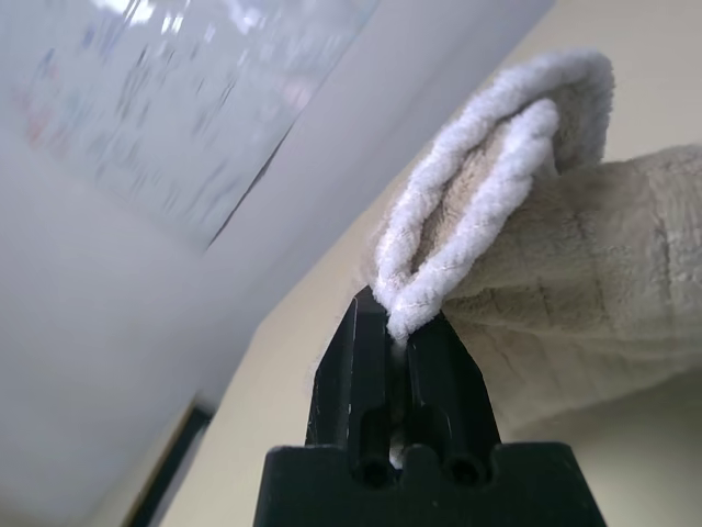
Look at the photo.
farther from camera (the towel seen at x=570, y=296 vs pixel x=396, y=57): pixel x=396, y=57
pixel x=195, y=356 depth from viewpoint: 146.4 centimeters
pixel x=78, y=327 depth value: 142.2 centimeters
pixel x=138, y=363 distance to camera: 149.2 centimeters
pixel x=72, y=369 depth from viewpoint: 151.1 centimeters
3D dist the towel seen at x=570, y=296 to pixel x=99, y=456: 207.4 centimeters
